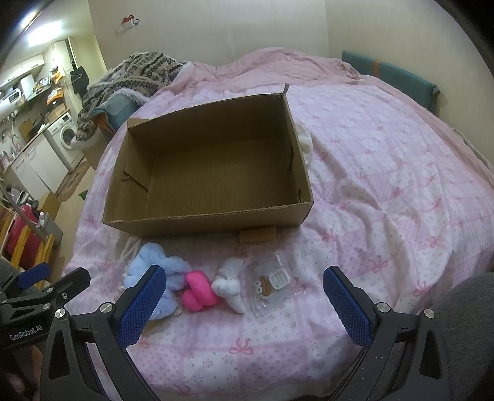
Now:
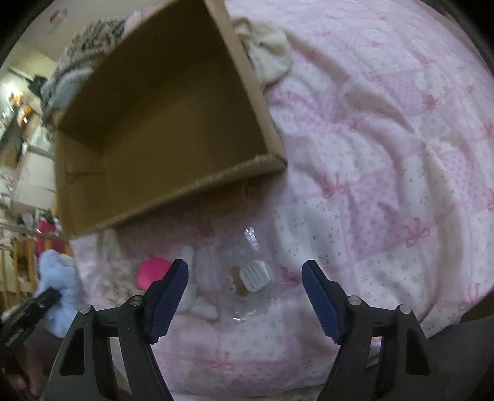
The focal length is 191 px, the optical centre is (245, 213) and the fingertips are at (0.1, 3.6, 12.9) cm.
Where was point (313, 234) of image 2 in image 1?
[315, 260]
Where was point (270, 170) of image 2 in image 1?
[293, 221]
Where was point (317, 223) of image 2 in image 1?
[319, 254]
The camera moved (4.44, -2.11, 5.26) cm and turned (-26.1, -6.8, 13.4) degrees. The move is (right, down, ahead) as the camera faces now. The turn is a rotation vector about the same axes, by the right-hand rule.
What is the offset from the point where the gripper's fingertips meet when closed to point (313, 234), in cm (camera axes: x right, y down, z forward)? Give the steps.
Same point in image 1: (315, 260)
Lens distortion: too large to triangulate
Depth ≈ 14.6 cm
Right of the camera ≈ 5.5 cm
Down from the camera ≈ 1.7 cm
From the fingertips = (right, down, depth) - fingertips = (5.5, 1.7, 14.6) - (0.1, 3.6, 12.9) = (5.4, -1.9, 1.7) cm
Is that point where the fingertips would close? no
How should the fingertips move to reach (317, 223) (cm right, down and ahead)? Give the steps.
Same point in image 1: (319, 254)
Lens distortion: too large to triangulate
Depth ≈ 14.8 cm
Right of the camera ≈ 5.9 cm
Down from the camera ≈ 0.8 cm
From the fingertips = (right, down, depth) - fingertips = (5.9, 0.8, 14.8) - (0.1, 3.6, 12.9) = (5.8, -2.8, 1.9) cm
Is that point where the fingertips would close? no
